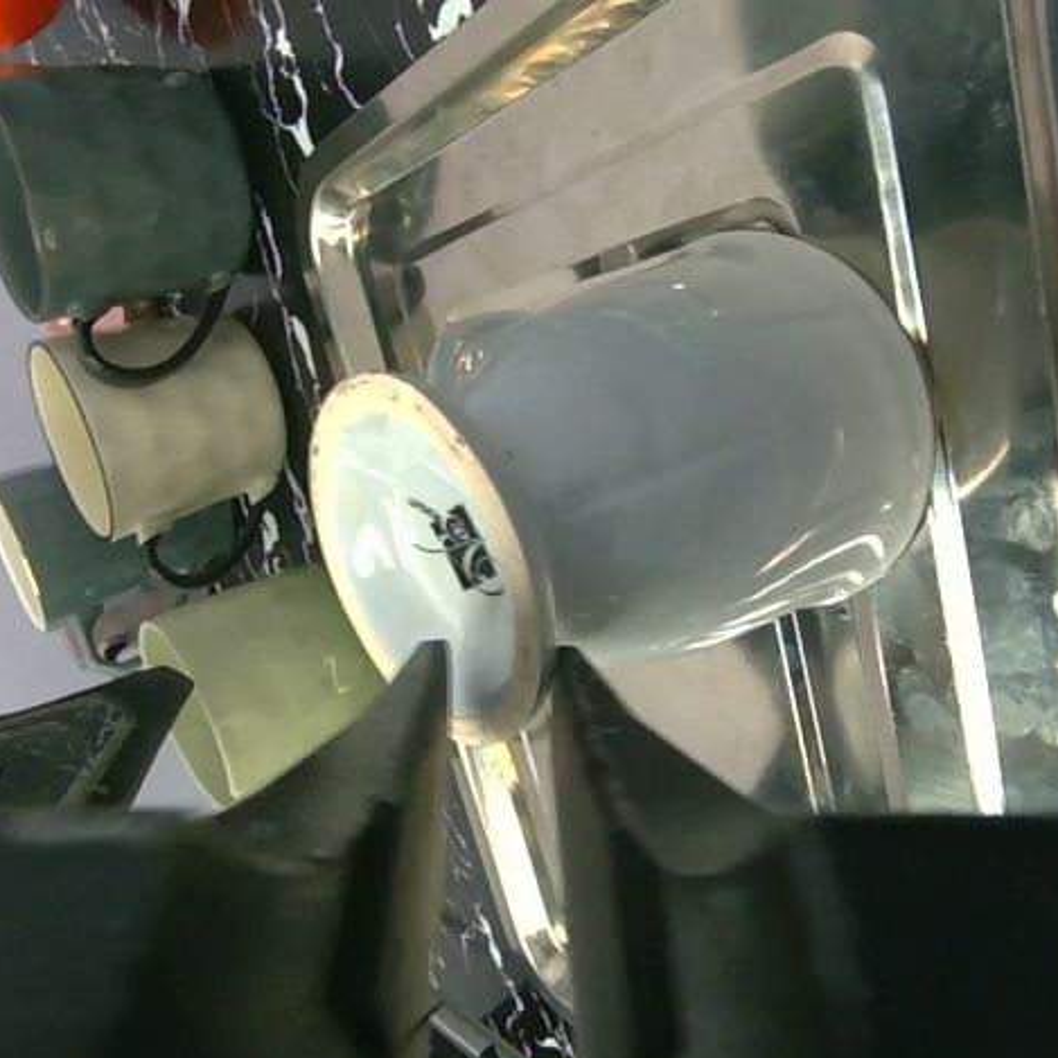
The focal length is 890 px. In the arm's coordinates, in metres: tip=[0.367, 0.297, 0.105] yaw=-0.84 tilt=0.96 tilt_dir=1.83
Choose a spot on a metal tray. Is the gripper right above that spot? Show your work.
Metal tray: pixel (948, 145)
Spot straight below the gripper: (499, 666)
Gap right in the picture ≈ 0.014 m
Gap up in the picture ≈ 0.077 m
Picture right, in the arm's axes = (cos(yaw), sin(yaw)) = (cos(-0.84), sin(-0.84)) = (0.667, -0.745)
Picture up, in the arm's axes = (-sin(yaw), cos(yaw)) = (0.745, 0.667)
Move = gap right × picture right + gap up × picture up = 0.014 × (0.667, -0.745) + 0.077 × (0.745, 0.667) = (0.067, 0.041) m
Target = tip + move = (0.367, 0.297) + (0.067, 0.041) = (0.434, 0.338) m
Length of the move = √(0.067² + 0.041²) = 0.079 m
Lined up (within 0.02 m)? 0.079 ≥ 0.02, so no
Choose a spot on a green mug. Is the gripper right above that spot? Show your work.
Green mug: pixel (62, 565)
Spot straight below the gripper: (499, 666)
Gap right in the picture ≈ -0.327 m
Gap up in the picture ≈ -0.116 m, after correcting for the viewing angle (in raw pixels, the point is above the landing spot)
Picture right, in the arm's axes = (cos(yaw), sin(yaw)) = (cos(-0.84), sin(-0.84)) = (0.667, -0.745)
Picture up, in the arm's axes = (-sin(yaw), cos(yaw)) = (0.745, 0.667)
Move = gap right × picture right + gap up × picture up = -0.327 × (0.667, -0.745) + (-0.116) × (0.745, 0.667) = (-0.305, 0.166) m
Target = tip + move = (0.367, 0.297) + (-0.305, 0.166) = (0.062, 0.463) m
Length of the move = √((-0.305)² + 0.166²) = 0.347 m
Lined up (within 0.02 m)? 0.347 ≥ 0.02, so no
